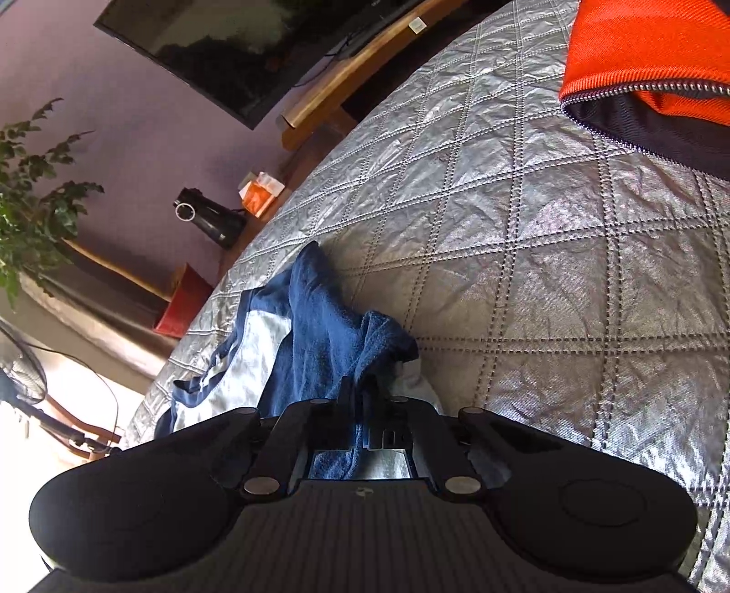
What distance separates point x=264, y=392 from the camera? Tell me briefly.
Somewhere near 21.3 centimetres.
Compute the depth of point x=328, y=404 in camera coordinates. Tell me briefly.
It's roughly 9.9 centimetres from the lens.
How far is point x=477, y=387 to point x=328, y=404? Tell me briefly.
About 6.1 centimetres.
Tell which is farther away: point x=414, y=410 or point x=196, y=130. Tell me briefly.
Looks like point x=196, y=130.
